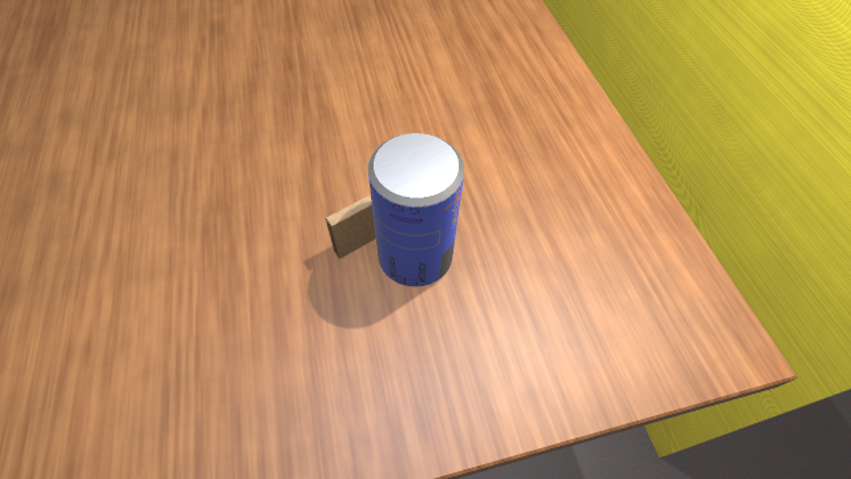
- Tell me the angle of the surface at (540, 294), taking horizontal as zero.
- 0 degrees
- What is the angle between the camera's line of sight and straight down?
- 33 degrees
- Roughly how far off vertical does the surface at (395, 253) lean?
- 0 degrees
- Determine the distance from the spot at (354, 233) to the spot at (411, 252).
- 2.8 inches
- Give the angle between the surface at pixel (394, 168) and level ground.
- 0 degrees
